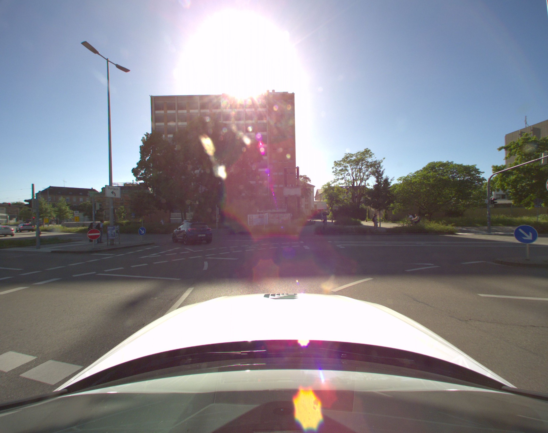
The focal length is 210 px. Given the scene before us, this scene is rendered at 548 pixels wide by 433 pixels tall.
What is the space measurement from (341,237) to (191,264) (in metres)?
12.8

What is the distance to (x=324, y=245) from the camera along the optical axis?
12.1 meters

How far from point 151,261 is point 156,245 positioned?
6.49 meters

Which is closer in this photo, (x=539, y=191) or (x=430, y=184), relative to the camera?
(x=430, y=184)

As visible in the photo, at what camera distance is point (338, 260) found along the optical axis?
24.7 feet

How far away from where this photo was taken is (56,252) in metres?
11.4

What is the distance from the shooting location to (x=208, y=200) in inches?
1283

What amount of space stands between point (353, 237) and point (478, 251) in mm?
8421

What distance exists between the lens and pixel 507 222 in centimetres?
2390

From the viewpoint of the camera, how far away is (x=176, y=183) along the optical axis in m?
30.4

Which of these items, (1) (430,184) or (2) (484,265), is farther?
(1) (430,184)

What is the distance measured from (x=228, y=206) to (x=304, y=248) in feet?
85.6

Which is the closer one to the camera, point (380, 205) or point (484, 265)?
point (484, 265)

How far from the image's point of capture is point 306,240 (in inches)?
593

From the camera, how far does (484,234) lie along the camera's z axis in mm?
17599

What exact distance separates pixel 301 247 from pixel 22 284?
10.1m

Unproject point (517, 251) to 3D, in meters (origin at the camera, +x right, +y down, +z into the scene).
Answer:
(10.62, 1.57, 9.10)

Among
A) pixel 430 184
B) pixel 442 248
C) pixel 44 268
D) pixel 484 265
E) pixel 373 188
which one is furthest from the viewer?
pixel 430 184

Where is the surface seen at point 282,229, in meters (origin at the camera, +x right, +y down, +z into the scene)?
(0.53, 1.55, 22.24)

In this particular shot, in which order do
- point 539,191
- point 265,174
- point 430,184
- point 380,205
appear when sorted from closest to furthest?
point 380,205
point 430,184
point 539,191
point 265,174

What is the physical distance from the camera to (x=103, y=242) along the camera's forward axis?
16.6 m

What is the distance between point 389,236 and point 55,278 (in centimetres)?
1921

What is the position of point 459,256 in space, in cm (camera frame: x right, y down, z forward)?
(705, 158, 794)
